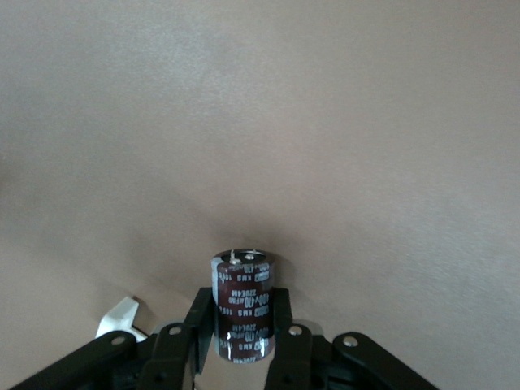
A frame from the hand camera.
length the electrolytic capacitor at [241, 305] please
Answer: Best guess, 0.051 m.
